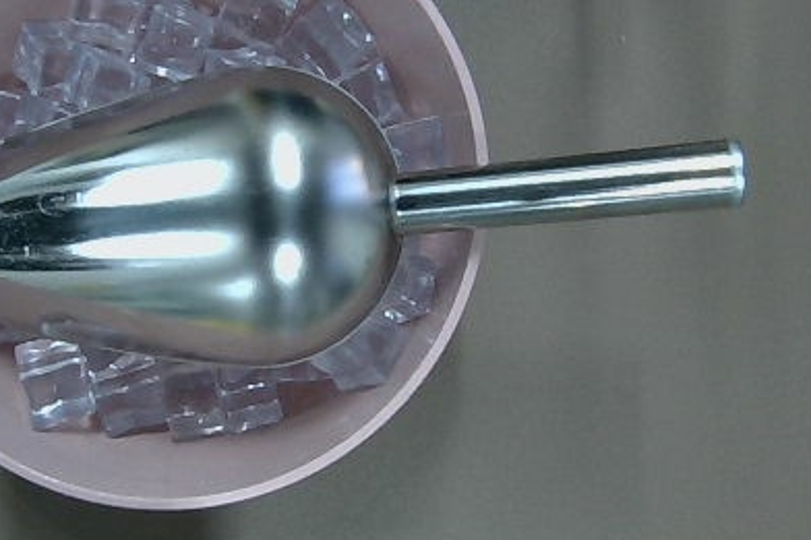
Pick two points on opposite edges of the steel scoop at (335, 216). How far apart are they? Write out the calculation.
Real size ≈ 8.1 cm
Edge pixels: (314, 359), (353, 97)
Apparent size = √((353 - 314)² + (359 - 97)²) = 265 px
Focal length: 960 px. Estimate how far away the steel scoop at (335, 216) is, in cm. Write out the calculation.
Depth = focal length · real size / apparent size = 960 · 8.1 / 265 = 29.3 cm
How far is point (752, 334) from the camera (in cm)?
37.7
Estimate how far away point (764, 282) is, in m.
0.378
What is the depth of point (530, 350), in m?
0.382
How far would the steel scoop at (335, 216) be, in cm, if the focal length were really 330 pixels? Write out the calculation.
Depth = focal length · real size / apparent size = 330 · 8.1 / 265 = 10.1 cm
